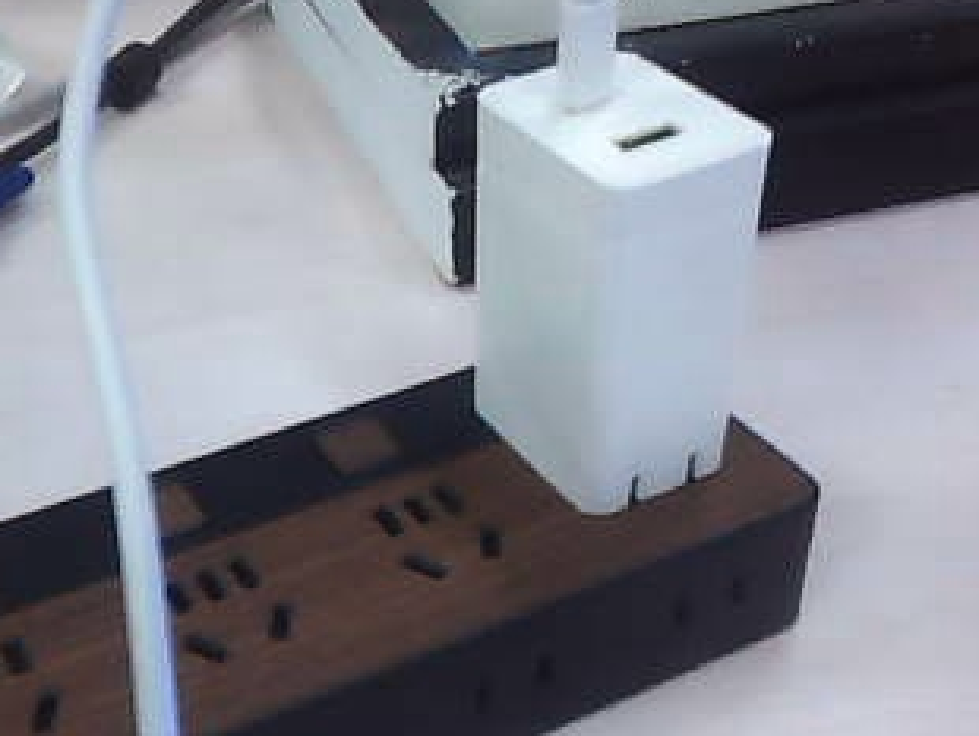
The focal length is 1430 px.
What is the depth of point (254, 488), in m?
0.273
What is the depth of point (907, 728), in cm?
26.0
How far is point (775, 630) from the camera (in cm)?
27.8
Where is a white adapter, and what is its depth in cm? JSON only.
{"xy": [617, 210], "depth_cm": 22.4}
